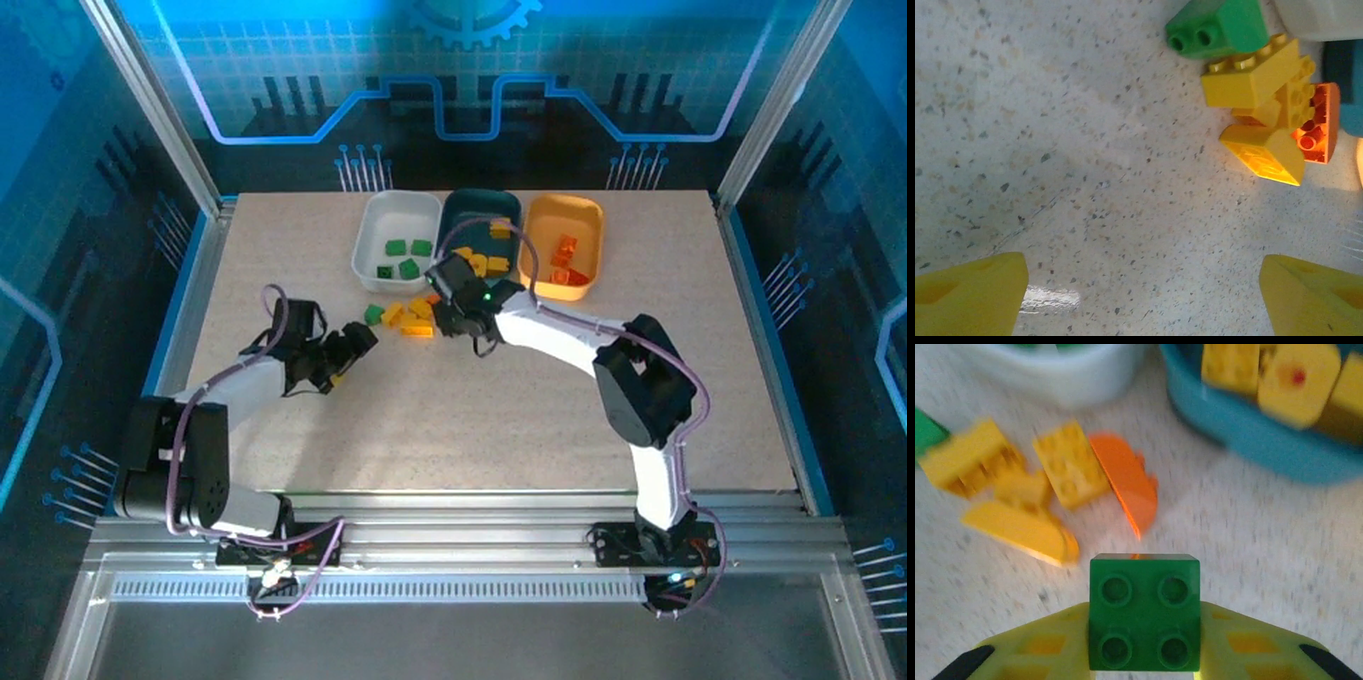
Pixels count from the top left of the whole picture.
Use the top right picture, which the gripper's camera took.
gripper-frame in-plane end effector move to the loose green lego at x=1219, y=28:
right: 0.03 m, then up: 0.07 m
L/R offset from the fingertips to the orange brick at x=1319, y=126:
right: 0.13 m
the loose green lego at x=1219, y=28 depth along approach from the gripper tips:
0.06 m
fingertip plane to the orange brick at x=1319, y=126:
0.13 m
